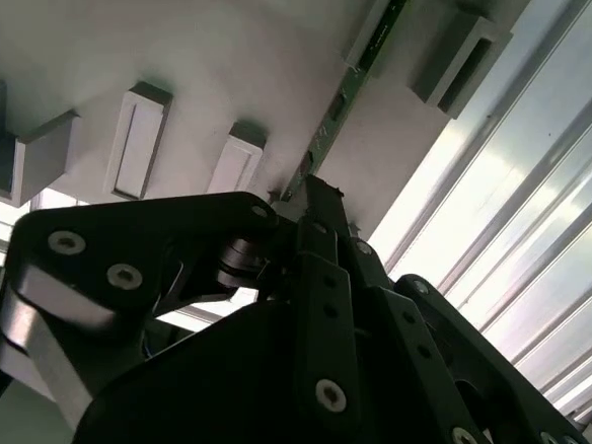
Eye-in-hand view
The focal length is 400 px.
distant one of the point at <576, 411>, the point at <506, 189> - the point at <576, 411>
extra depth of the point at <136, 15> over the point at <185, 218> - 67mm
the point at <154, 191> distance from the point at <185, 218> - 121mm
